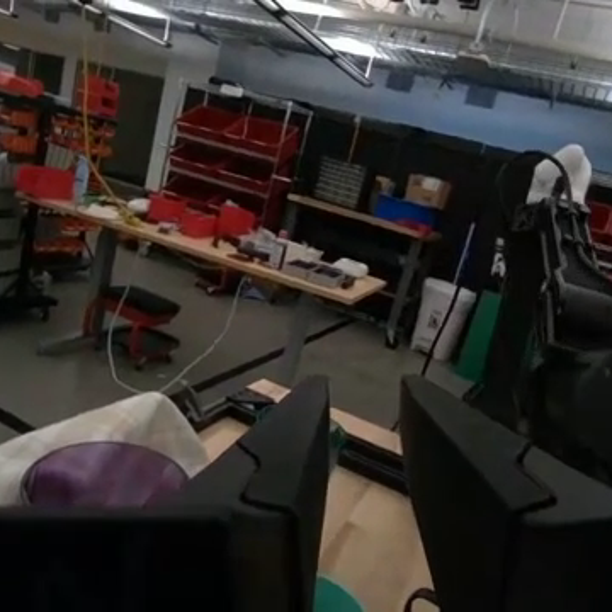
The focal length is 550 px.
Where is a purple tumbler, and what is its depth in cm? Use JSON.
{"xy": [94, 475], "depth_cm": 33.8}
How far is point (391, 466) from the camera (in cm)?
84.1
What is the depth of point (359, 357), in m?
4.272
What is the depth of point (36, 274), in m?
3.420
